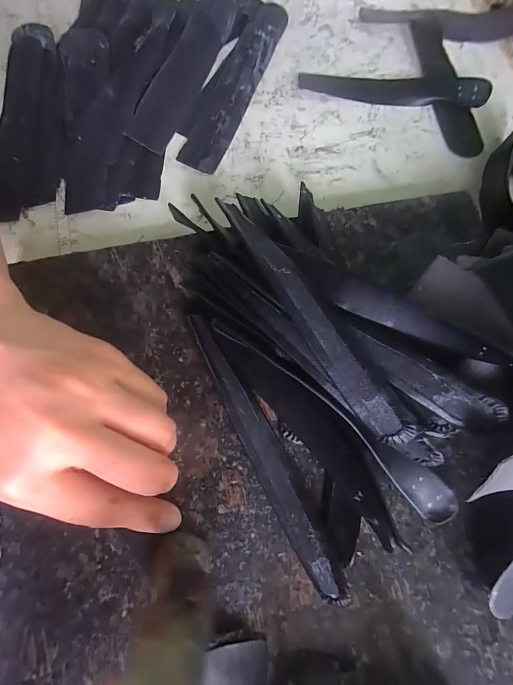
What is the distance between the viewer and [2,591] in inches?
7.17

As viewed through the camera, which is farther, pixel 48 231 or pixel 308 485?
pixel 48 231

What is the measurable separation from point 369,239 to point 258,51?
0.772ft

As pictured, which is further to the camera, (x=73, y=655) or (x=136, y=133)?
(x=136, y=133)

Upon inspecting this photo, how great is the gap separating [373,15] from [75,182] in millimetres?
346

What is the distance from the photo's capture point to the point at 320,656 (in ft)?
0.590

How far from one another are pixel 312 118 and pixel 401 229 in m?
0.146

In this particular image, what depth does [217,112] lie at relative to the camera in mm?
299

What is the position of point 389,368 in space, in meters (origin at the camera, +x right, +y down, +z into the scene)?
(0.073, 0.014, 0.183)

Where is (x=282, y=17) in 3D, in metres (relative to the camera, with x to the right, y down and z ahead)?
(0.026, -0.329, 0.330)

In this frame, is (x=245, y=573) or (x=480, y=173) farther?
(x=480, y=173)

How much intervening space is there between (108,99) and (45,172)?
87mm

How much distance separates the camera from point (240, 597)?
18.7 centimetres

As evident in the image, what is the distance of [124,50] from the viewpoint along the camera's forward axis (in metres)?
0.308

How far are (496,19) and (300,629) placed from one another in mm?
555

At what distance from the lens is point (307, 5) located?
0.346 meters

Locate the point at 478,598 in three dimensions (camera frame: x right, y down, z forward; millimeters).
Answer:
(125, 144, 190)

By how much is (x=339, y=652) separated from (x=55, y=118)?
1.429 feet

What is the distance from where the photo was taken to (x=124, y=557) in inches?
7.47

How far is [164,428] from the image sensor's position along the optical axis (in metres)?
0.160

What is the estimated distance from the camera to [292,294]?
0.190 metres
